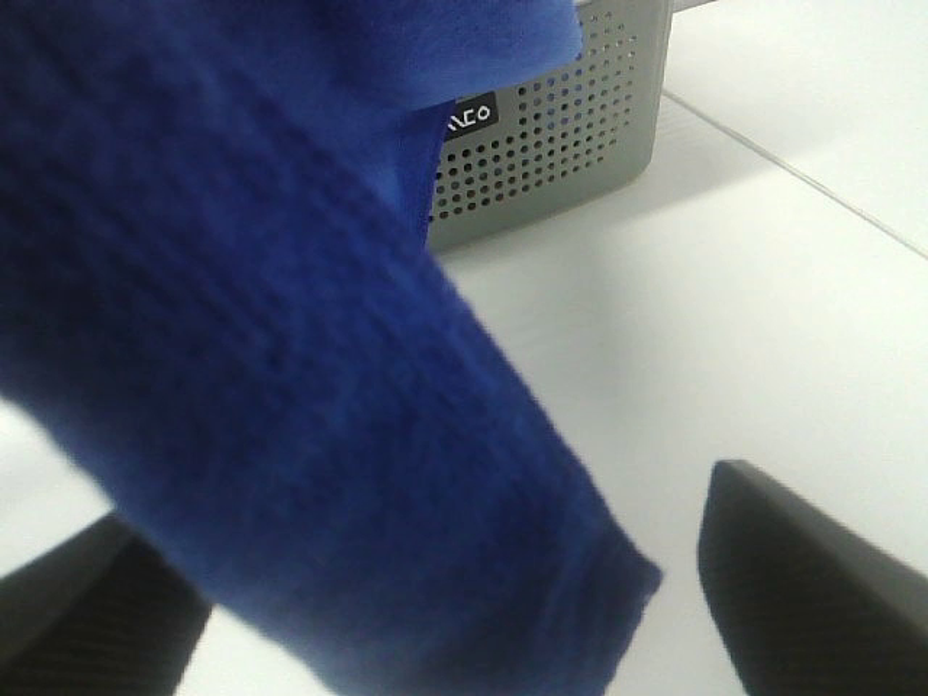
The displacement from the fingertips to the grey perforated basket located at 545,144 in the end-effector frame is 0.06 m to the right, 0.01 m up and 0.39 m forward.
